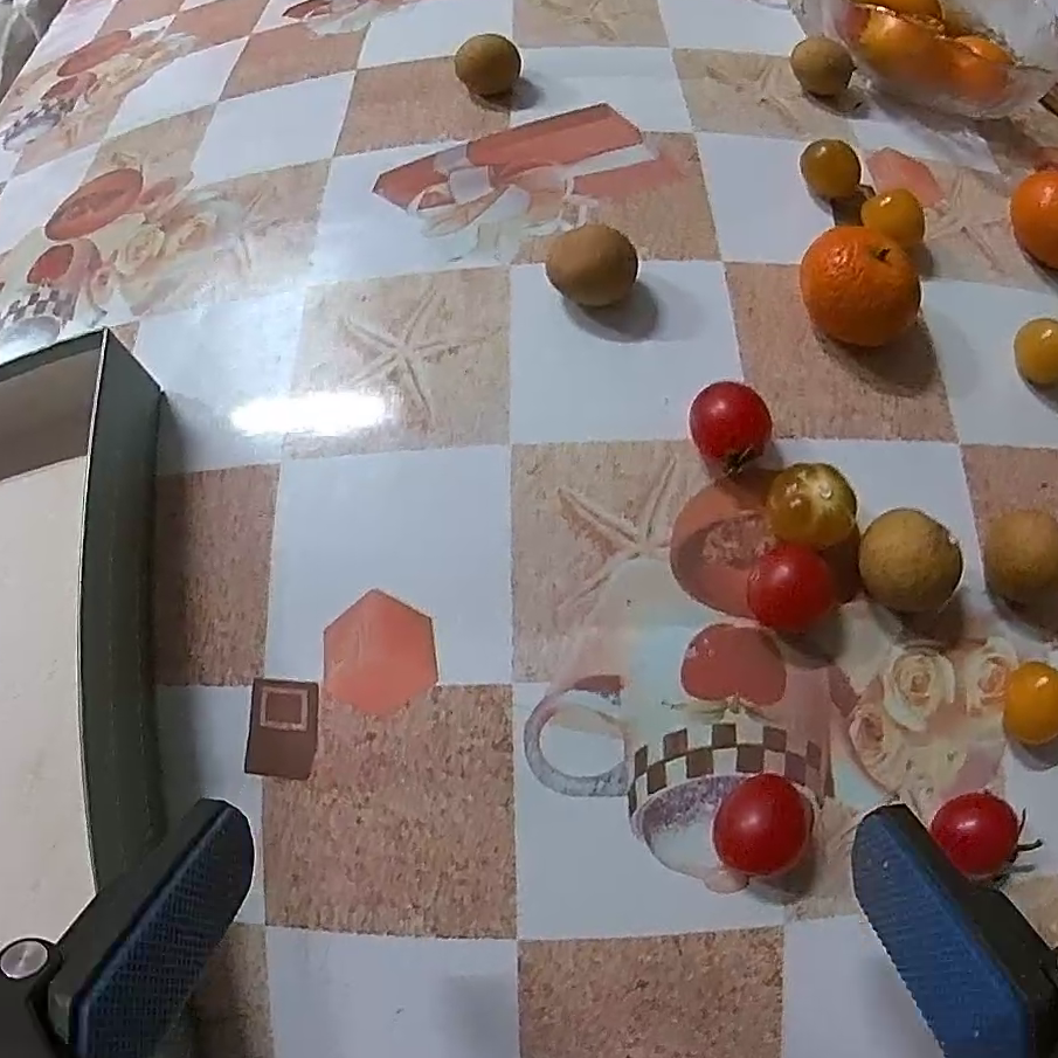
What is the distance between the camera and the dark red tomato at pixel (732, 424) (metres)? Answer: about 0.171 m
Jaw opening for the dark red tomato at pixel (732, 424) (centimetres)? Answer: about 2.1 cm
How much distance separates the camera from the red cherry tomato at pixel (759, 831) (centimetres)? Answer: about 14.8 cm
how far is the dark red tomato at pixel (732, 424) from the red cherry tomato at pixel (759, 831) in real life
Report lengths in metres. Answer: about 0.097 m
